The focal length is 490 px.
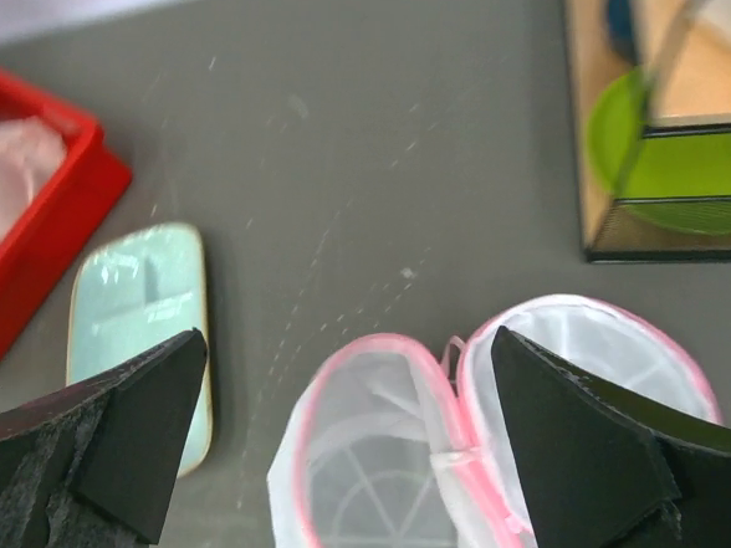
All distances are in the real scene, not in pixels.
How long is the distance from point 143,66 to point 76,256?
0.25 metres

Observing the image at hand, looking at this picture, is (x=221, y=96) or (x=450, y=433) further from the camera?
(x=221, y=96)

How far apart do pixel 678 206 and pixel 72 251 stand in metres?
0.52

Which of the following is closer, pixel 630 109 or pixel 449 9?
pixel 630 109

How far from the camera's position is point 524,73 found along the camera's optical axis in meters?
0.43

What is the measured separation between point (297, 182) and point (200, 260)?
115 millimetres

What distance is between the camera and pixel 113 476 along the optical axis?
9.2 cm

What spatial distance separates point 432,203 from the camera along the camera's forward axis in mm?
414

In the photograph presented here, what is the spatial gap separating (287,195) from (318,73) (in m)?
0.14

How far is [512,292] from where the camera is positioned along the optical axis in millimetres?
370

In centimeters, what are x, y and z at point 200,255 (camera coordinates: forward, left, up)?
(42.1, 14.3, 1.6)

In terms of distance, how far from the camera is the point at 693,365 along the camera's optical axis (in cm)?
31.5

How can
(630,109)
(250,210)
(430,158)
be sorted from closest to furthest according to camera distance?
(630,109) → (430,158) → (250,210)

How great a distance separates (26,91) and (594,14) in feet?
1.80

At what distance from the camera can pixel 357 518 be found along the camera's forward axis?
34.3 cm

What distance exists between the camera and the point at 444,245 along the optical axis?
0.40m

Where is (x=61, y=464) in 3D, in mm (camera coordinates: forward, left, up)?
(76, 48, -30)

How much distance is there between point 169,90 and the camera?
0.55 meters

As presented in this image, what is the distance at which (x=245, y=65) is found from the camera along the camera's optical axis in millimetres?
530

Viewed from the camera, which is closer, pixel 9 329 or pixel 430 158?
pixel 430 158

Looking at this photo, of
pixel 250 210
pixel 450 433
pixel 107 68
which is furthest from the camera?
pixel 107 68

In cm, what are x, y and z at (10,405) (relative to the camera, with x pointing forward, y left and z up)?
(45.1, 33.5, -12.5)

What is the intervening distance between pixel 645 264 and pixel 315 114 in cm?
32.0
